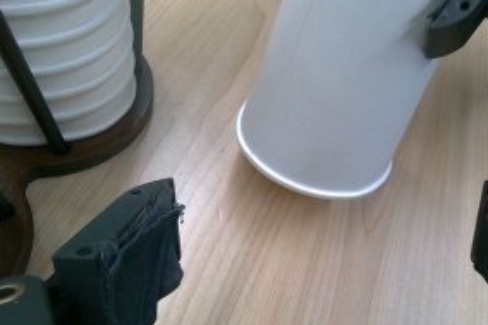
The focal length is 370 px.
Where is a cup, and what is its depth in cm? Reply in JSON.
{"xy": [337, 91], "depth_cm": 14.8}
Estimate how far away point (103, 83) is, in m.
0.167
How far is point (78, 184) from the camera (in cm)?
18.2
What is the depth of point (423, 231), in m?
0.226
